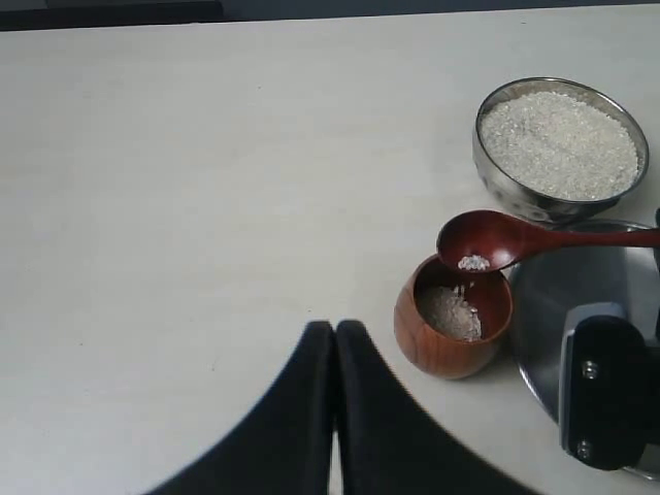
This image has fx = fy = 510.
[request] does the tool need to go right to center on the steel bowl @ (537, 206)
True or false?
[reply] true
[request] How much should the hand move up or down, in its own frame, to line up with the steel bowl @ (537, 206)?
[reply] It's 56 mm down in the gripper's frame.
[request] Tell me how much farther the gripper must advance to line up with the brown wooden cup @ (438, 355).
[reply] Close to 177 mm.
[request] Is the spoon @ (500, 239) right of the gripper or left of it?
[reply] Should be right.
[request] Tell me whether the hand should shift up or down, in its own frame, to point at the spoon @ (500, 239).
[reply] Move the gripper down.
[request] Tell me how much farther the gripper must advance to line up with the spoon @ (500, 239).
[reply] That'd be 199 mm.
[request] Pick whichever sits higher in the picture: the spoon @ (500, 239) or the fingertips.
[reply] The spoon @ (500, 239) is higher in the picture.
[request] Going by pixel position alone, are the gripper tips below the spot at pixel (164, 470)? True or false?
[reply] False.
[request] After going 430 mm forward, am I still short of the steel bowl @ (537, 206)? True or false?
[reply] false
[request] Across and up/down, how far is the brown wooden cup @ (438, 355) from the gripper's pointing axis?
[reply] Go 69 mm right and 122 mm down.
